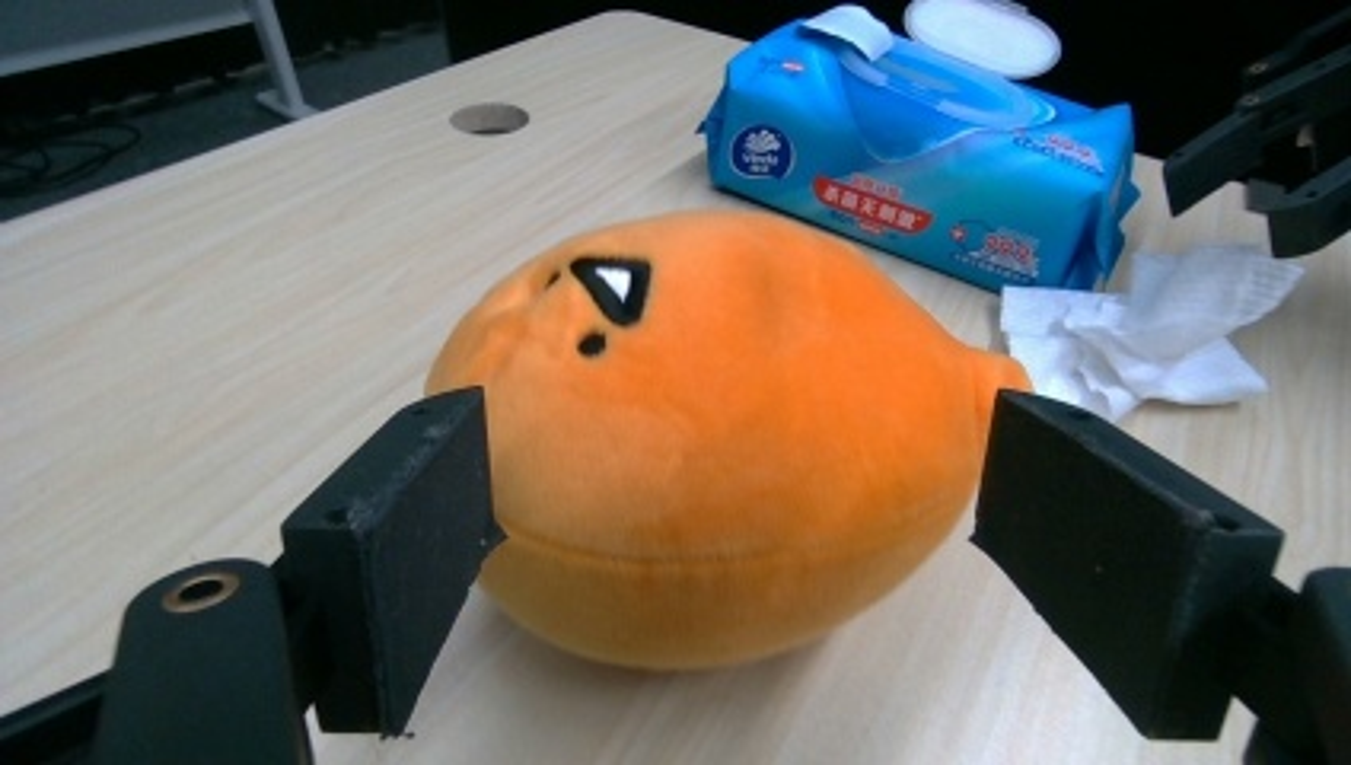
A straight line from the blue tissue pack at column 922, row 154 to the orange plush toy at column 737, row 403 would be 23.6 centimetres long.
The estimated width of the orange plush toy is 11.4 centimetres.
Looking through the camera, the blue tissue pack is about 31.5 centimetres away.
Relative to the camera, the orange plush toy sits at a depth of 13.2 centimetres.
